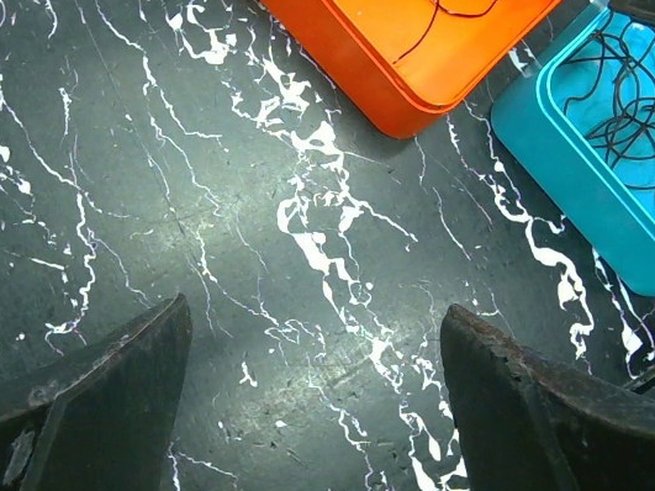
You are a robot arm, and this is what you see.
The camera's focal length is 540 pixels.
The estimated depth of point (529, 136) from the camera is 33.8 centimetres.
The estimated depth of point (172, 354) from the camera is 13.3 centimetres.
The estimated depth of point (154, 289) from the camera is 30.3 centimetres.
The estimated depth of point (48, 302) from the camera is 28.8 centimetres.
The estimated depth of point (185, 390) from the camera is 30.2 centimetres.
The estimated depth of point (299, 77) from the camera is 33.5 centimetres.
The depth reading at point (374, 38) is 34.6 centimetres.
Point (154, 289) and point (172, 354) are 18.0 centimetres apart.
